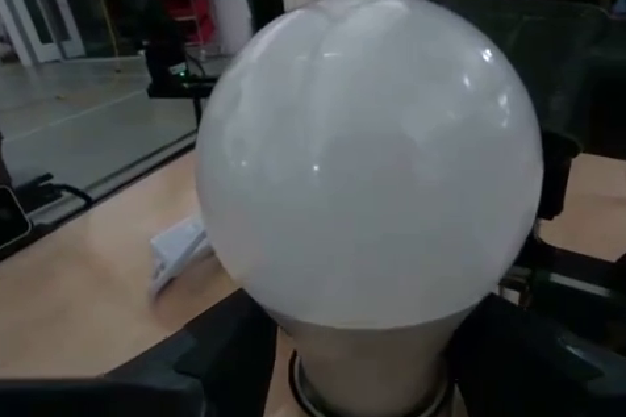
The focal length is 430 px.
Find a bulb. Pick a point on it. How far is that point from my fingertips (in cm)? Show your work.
Where the fingertips would meet: pixel (360, 292), depth: about 10.9 cm
Bulb: pixel (371, 151), depth: about 5.9 cm
Ahead = object depth - fingertip depth = 5.9 - 10.9 = -5.0 cm
Right of the fingertips: about -0.3 cm
Down from the fingertips: about -2.8 cm
Straight-line distance = sqrt(ahead^2 + right^2 + down^2) = sqrt((-5.0)^2 + (-0.3)^2 + (-2.8)^2) = 5.7 cm
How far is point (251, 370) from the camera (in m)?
0.081
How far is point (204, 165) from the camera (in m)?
0.068
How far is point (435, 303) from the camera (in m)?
0.064
